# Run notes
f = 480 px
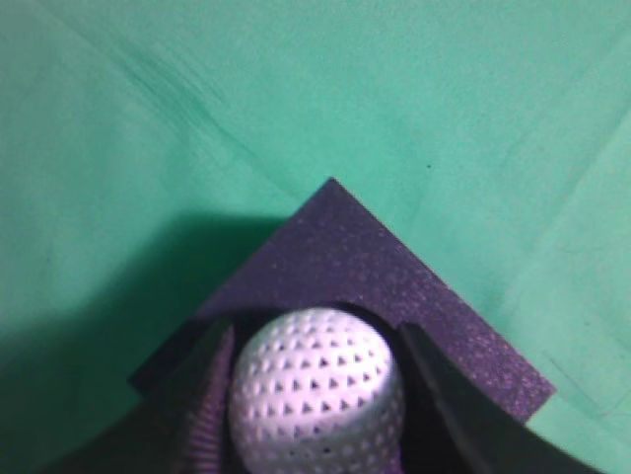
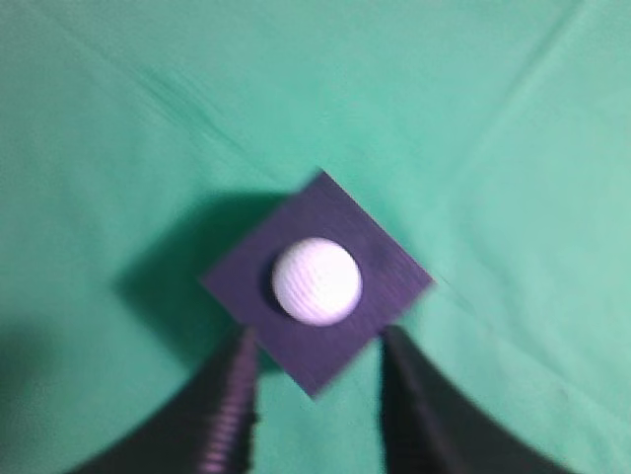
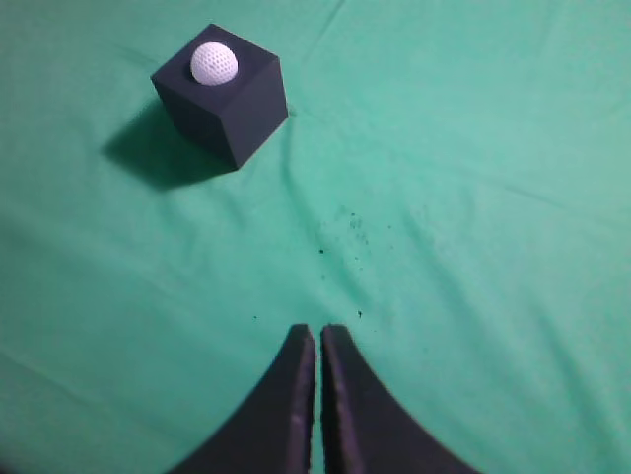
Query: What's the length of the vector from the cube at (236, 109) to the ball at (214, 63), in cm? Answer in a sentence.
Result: The distance from the cube at (236, 109) to the ball at (214, 63) is 4.1 centimeters.
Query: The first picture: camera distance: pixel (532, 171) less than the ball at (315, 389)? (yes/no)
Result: no
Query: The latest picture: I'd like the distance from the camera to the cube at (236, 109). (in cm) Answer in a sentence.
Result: From the lens, the cube at (236, 109) is about 41.7 centimeters away.
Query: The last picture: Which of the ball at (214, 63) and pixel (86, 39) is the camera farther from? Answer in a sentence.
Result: Comparing the ball at (214, 63) with pixel (86, 39), the object at greater depth is pixel (86, 39).
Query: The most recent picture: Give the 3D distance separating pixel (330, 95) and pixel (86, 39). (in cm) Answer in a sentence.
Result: The real-world distance between pixel (330, 95) and pixel (86, 39) is approximately 30.5 centimeters.
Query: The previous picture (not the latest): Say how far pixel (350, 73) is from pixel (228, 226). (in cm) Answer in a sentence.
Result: The distance of pixel (350, 73) from pixel (228, 226) is about 13.6 centimeters.
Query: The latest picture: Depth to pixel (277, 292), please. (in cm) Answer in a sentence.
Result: The camera is separated from pixel (277, 292) by 41.4 centimeters.
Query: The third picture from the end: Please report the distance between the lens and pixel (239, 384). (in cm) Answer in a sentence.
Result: The distance from the camera to pixel (239, 384) is 10.1 centimeters.
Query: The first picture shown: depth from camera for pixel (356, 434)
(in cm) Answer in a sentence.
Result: The distance from the camera to pixel (356, 434) comes out to 9.1 centimeters.
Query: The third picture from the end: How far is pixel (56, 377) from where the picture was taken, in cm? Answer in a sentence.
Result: Pixel (56, 377) sits 22.9 centimeters from the camera.
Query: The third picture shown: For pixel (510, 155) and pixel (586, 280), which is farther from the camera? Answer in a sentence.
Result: From the camera's viewpoint, the farther of pixel (510, 155) and pixel (586, 280) is pixel (510, 155).
